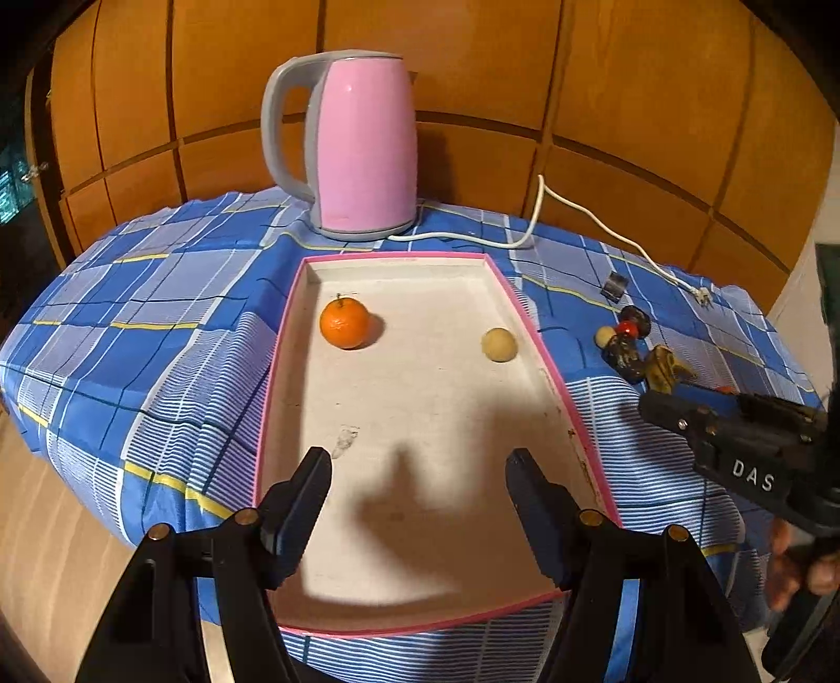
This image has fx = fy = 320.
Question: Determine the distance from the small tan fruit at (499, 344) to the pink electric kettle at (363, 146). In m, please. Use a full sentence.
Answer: From the small tan fruit at (499, 344) to the pink electric kettle at (363, 146) it is 0.263m.

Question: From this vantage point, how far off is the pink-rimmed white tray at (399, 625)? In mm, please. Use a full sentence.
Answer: The camera is separated from the pink-rimmed white tray at (399, 625) by 110mm.

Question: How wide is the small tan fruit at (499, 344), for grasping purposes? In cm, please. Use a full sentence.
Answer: To grasp the small tan fruit at (499, 344), the gripper must open about 3.1cm.

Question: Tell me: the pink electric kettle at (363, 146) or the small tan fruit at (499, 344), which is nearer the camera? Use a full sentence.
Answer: Out of the pink electric kettle at (363, 146) and the small tan fruit at (499, 344), closest to the camera is the small tan fruit.

